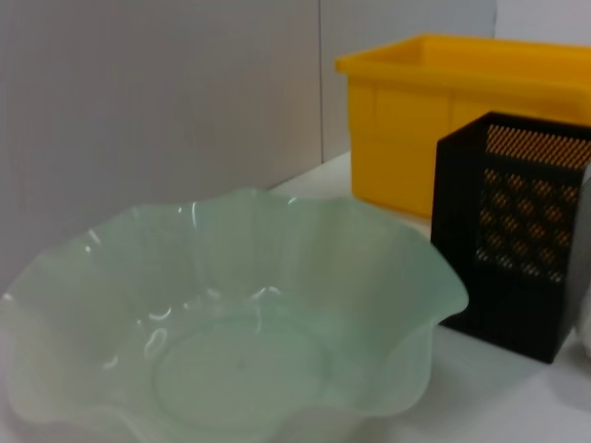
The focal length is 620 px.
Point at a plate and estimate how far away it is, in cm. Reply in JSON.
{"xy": [223, 320], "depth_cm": 36.1}
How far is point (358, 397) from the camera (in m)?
0.299
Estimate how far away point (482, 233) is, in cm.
31.8
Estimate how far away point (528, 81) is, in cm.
38.8
